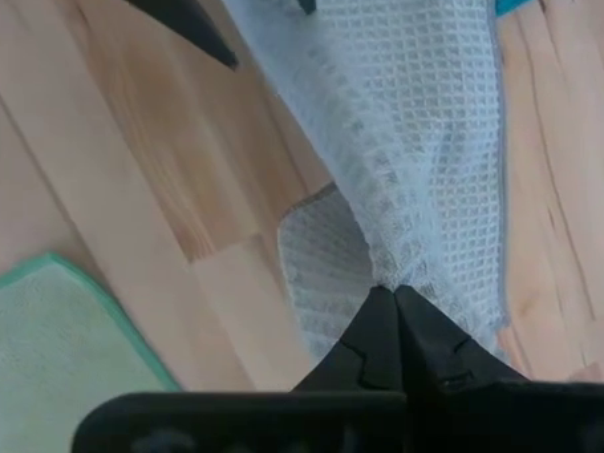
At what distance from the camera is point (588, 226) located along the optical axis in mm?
271

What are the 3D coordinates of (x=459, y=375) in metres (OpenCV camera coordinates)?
(0.023, 0.022, 0.061)

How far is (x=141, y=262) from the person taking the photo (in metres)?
0.249

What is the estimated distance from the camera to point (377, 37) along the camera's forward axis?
0.773 ft

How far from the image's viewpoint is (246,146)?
0.245 meters

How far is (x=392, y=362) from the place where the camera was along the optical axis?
6.9 cm

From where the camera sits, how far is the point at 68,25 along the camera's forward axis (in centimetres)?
22.9

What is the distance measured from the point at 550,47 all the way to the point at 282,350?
0.249 m

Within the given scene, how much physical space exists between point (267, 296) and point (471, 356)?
19.9 cm

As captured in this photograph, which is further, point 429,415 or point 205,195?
point 205,195

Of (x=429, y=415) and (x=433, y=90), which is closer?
(x=429, y=415)

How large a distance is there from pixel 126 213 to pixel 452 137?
0.189 metres

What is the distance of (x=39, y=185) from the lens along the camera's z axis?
23.8 centimetres

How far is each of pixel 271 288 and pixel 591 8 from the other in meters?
0.262

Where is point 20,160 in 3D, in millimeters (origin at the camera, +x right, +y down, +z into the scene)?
(-145, -34, 236)

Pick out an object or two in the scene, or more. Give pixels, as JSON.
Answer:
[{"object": "grey towel", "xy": [408, 148]}]

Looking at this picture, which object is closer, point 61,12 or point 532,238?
point 61,12

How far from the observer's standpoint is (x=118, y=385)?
10.08 inches
